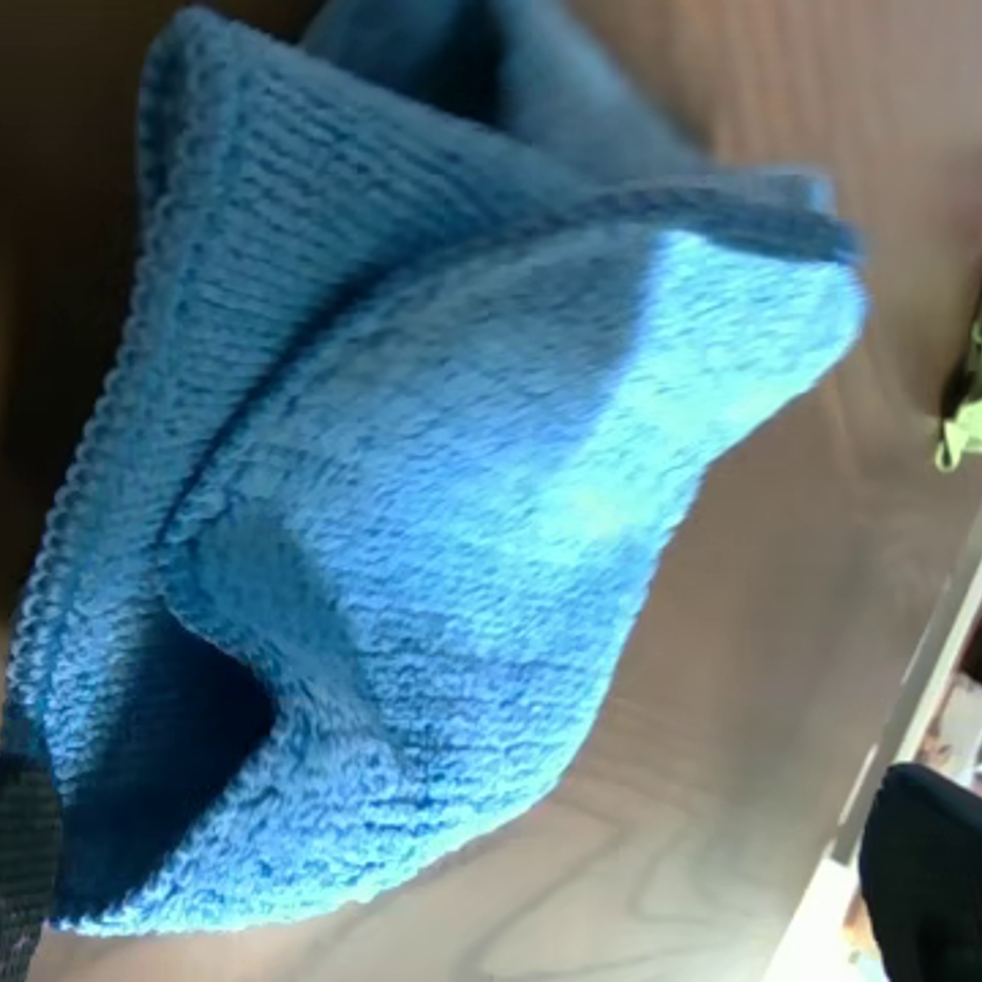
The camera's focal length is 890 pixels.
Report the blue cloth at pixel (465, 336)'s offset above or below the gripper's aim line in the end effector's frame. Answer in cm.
up 4.1 centimetres

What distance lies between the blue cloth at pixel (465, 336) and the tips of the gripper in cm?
5.6 centimetres

